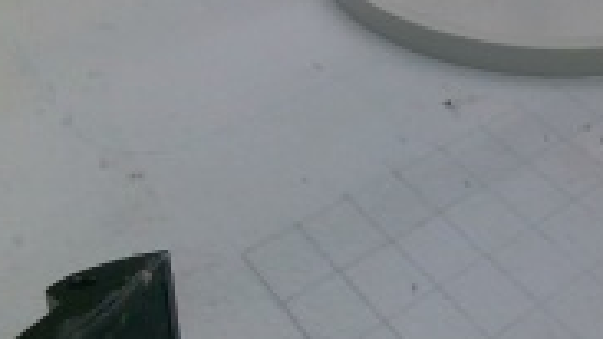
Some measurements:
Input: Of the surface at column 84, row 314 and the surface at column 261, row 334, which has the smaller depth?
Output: the surface at column 84, row 314
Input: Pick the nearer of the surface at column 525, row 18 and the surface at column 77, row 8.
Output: the surface at column 525, row 18
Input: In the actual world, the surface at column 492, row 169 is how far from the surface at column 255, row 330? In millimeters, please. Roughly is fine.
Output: 97 mm
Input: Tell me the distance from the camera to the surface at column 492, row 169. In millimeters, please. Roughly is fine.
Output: 240 mm
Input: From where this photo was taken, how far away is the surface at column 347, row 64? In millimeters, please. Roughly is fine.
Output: 294 mm
